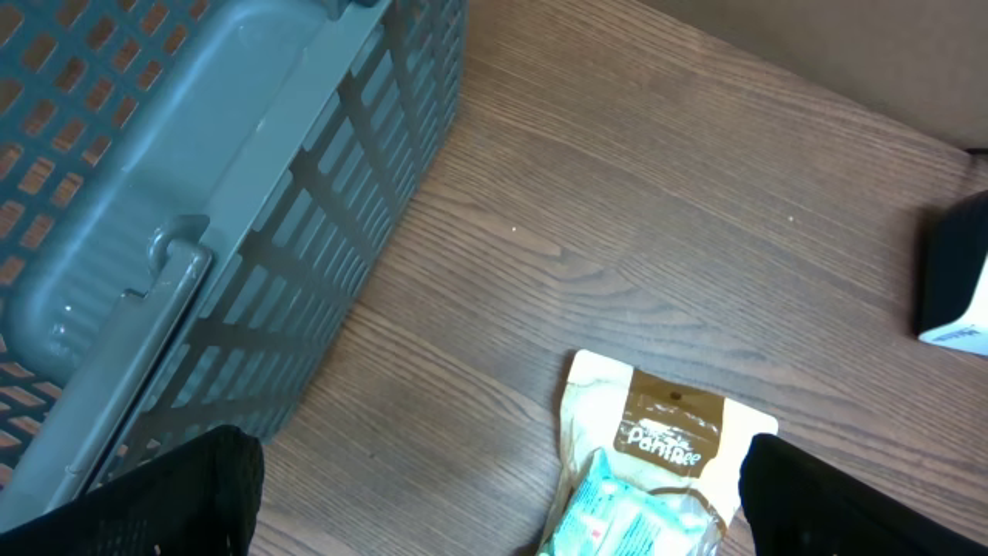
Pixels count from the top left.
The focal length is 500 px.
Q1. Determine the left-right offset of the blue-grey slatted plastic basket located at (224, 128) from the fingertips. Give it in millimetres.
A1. left: 233 millimetres

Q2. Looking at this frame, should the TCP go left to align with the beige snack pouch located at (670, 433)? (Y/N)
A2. N

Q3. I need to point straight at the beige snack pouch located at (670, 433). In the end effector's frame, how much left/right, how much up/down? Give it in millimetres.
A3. right: 124 millimetres, down: 182 millimetres

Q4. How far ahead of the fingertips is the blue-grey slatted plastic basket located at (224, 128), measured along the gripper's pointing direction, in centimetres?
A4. 37 centimetres

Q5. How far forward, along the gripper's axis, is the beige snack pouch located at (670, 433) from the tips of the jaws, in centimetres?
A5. 20 centimetres

